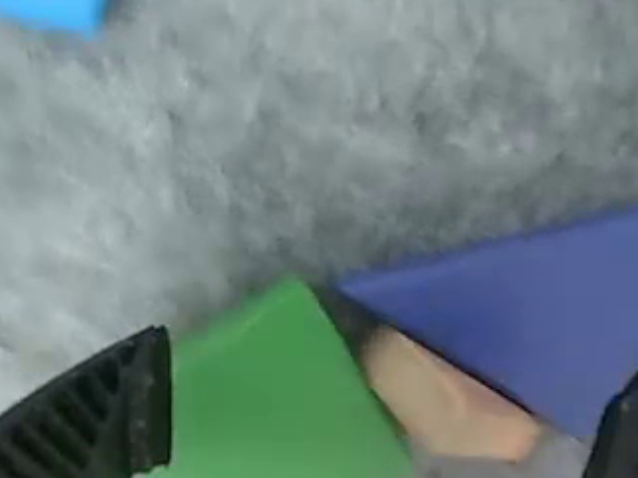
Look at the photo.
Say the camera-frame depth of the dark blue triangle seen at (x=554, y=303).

14.2 cm

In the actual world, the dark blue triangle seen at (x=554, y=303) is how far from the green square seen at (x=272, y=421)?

4.7 cm

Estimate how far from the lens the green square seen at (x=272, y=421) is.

13.4 cm

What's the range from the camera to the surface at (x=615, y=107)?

14.8 cm

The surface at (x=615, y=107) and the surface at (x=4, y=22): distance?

9.6 cm

